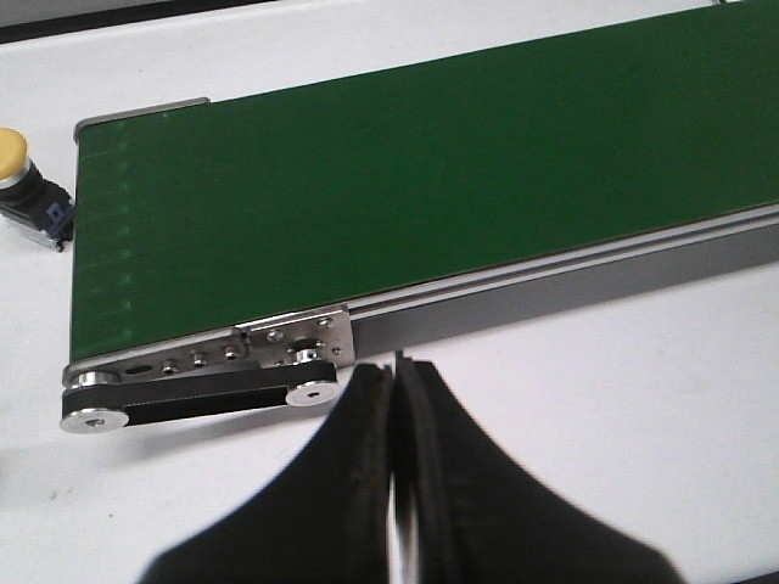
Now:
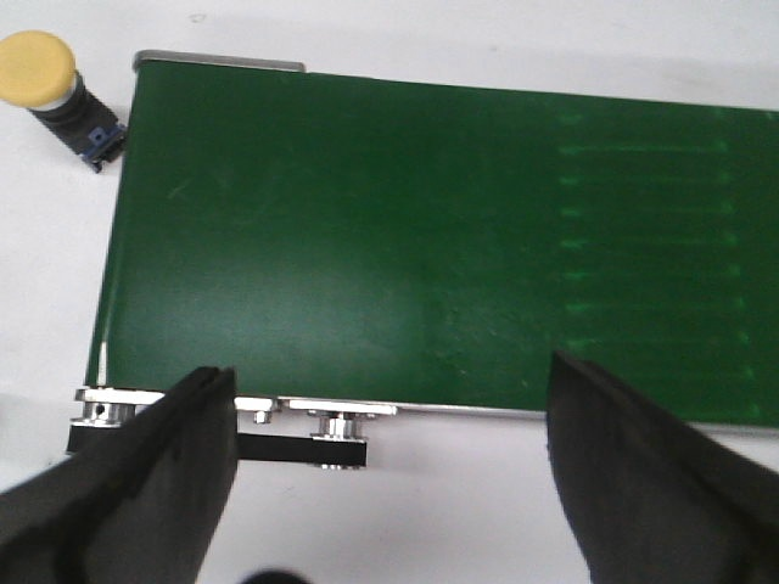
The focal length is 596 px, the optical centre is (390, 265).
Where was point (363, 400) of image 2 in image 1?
[314, 309]
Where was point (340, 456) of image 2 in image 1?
[312, 376]
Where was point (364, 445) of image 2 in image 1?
[332, 366]
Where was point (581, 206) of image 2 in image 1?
[451, 130]
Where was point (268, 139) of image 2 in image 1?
[190, 152]
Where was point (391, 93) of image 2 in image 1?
[281, 98]
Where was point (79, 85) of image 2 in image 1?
[33, 168]
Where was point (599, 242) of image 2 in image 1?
[474, 149]
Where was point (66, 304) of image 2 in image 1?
[49, 359]
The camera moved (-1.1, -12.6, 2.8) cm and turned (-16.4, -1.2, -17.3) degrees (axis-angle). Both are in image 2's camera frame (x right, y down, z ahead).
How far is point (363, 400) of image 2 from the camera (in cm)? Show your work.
In image 1: (314, 309)
Lens distortion: small
With the camera's turn undone = (314, 309) rotated by (16.4, 1.2, 17.3) degrees = (341, 115)
Shift in y = 115 − 400 = -285 px
Pixels from centre = 115 − 265 = -150 px
Depth = (focal length × move down − pixels from centre × move ahead) / shift = (596 × (-12.6) − (-150) × 2.8) / (-285) = (-7509.6 − (-420)) / (-285) = -7089.6 / (-285) = 24.9 cm
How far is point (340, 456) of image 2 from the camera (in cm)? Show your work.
In image 1: (312, 376)
Lens distortion: small
With the camera's turn undone = (312, 376) rotated by (16.4, 1.2, 17.3) degrees = (321, 180)
Shift in y = 180 − 456 = -276 px
Pixels from centre = 180 − 265 = -85 px
Depth = (focal length × move down − pixels from centre × move ahead) / shift = (596 × (-12.6) − (-85) × 2.8) / (-276) = (-7509.6 − (-238)) / (-276) = -7271.6 / (-276) = 26.3 cm
